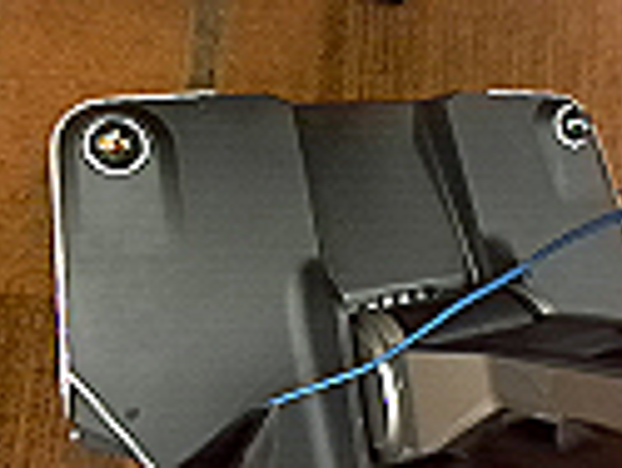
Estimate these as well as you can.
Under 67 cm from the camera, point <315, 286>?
Yes.
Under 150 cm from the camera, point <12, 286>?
Yes.
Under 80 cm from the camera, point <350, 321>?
Yes.
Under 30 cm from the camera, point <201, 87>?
No.
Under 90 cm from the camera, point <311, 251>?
Yes.
